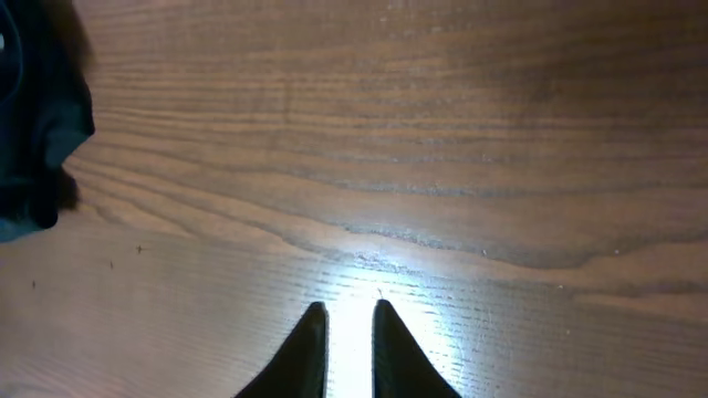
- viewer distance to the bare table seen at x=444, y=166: 193 mm
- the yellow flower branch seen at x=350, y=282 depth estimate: can't see any yellow flower branch
